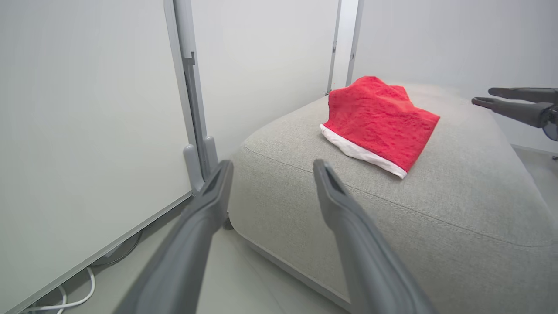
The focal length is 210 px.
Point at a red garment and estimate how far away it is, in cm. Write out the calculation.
Position in the image: (376, 118)
Edge pixels: (332, 90), (427, 141)
Span in pixels = sqrt((427 - 332)**2 + (141 - 90)**2) = 108 px
True span ~ 17.9 cm
Distance from the camera = focal length * true span / span in pixels = 210 * 17.9 / 108 = 34.8 cm
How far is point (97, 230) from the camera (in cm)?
49.6
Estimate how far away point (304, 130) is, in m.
0.469
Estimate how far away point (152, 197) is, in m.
0.602
